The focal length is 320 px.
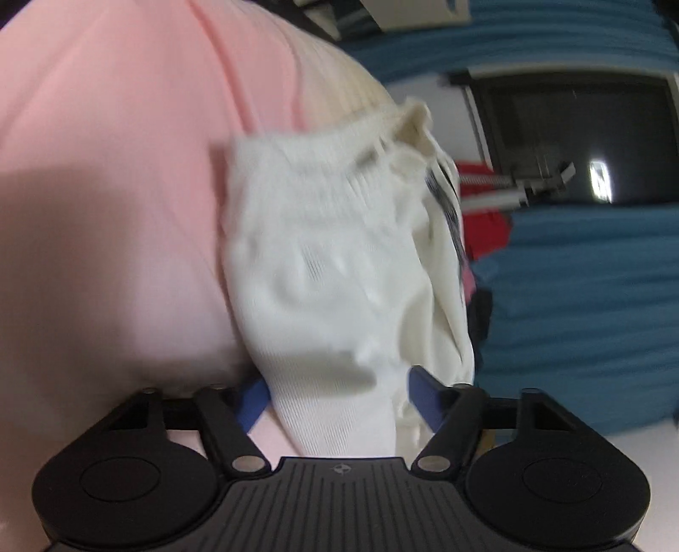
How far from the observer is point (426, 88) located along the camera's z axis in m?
1.383

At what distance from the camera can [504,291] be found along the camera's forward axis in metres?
1.622

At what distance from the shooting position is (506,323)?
1.693m

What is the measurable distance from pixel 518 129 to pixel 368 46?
0.926m

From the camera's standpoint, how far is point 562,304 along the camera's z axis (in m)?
1.513

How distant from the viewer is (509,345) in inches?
67.87

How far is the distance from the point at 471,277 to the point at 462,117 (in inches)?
33.65

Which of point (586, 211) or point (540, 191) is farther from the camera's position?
point (586, 211)

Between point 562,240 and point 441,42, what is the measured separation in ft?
3.945

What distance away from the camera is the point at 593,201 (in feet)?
4.344

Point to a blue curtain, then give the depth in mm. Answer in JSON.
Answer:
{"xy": [585, 297], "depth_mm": 1429}

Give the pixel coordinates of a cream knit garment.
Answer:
(331,263)

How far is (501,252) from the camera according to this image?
4.979ft

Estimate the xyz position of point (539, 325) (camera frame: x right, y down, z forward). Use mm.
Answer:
(1163, 176, 1614)

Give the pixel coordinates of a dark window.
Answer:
(573, 136)

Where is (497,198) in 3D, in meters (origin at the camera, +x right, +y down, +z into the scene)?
(0.541, -0.342, 0.982)

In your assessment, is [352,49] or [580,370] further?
[580,370]

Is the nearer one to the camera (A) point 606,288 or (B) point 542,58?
(B) point 542,58

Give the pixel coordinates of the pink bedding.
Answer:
[106, 191]

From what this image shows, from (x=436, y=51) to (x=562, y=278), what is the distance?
1379 mm

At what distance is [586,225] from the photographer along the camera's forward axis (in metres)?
1.269
